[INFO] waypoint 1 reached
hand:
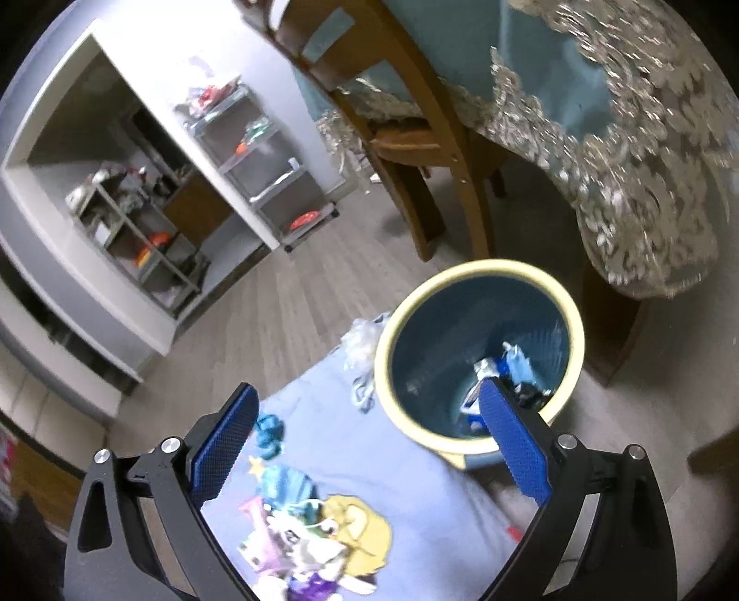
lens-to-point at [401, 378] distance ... 38.6 cm
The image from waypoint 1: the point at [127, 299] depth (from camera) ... 147.2 cm
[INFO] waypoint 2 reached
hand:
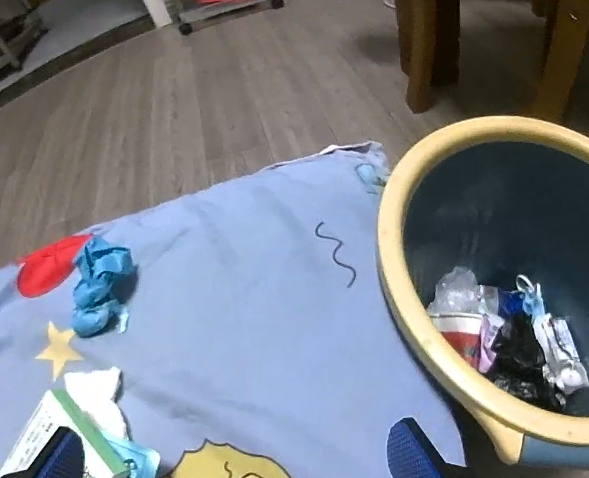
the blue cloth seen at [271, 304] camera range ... 27.4 cm
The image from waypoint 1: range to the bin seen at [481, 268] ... 37.8 cm
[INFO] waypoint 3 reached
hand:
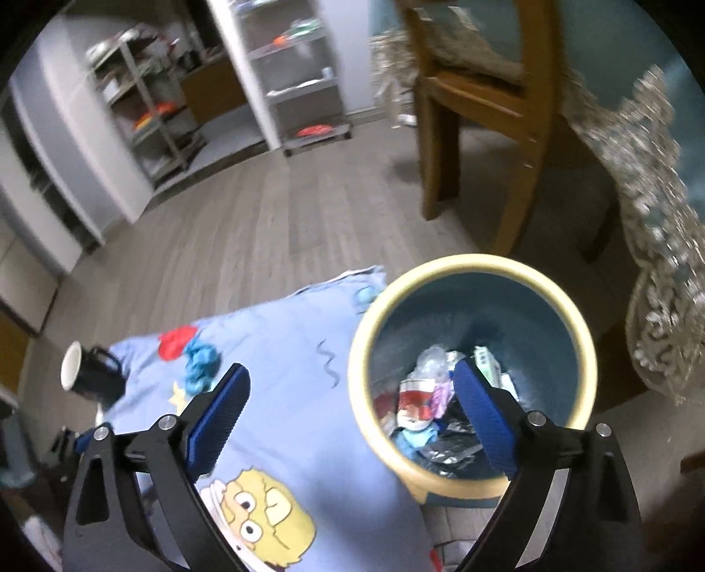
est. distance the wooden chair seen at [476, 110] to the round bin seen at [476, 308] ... 30.2 cm
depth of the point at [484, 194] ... 74.9 cm
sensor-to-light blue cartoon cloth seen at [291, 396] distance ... 27.6 cm
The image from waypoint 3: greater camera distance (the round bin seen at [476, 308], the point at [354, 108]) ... the point at [354, 108]
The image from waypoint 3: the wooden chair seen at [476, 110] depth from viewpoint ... 31.5 cm
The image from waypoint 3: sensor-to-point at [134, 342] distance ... 36.4 cm
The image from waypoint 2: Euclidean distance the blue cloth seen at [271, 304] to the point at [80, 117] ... 101.9 cm
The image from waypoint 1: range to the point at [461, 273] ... 39.3 cm
